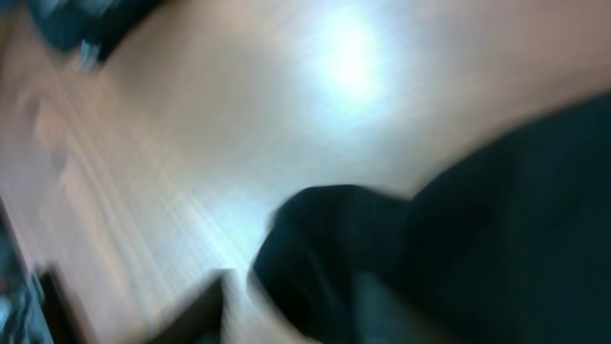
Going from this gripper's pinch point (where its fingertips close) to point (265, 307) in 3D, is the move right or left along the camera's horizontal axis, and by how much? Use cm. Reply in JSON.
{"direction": "left", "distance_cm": 2.5}

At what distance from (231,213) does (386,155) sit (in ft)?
0.397

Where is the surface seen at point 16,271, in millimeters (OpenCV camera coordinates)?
(-381, 134, 410)

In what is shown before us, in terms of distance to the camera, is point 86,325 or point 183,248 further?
point 86,325

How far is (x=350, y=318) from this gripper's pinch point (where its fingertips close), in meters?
0.092

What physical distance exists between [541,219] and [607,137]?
0.041m

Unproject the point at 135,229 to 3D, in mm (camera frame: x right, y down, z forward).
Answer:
(-157, 55, 289)

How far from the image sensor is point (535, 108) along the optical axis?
0.467 feet

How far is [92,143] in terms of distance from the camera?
1.119 feet

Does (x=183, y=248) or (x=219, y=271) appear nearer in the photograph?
(x=219, y=271)

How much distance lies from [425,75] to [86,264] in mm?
371

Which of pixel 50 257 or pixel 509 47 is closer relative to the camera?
pixel 509 47

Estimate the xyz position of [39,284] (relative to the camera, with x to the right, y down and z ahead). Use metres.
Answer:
(-0.300, 0.129, 0.350)

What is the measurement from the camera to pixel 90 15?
0.968ft

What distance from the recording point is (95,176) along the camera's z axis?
0.332 meters

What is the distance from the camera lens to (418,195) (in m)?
0.161

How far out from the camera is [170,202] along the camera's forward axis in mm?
266

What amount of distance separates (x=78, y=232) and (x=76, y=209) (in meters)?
0.026

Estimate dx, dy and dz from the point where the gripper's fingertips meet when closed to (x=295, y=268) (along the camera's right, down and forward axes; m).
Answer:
(-0.004, 0.024, 0.092)

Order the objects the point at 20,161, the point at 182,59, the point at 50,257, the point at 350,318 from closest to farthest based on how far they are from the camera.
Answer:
the point at 350,318 < the point at 182,59 < the point at 50,257 < the point at 20,161

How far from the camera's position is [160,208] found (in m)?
0.272

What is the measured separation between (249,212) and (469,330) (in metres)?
0.147

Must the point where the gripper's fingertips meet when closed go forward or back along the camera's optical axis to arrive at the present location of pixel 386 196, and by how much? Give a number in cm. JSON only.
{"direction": "forward", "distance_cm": 7.6}

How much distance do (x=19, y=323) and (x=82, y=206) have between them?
6.09 inches

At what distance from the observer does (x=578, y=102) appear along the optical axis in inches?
5.28

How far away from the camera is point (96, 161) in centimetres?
33.3

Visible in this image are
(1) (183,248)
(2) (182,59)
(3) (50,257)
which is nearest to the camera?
(1) (183,248)
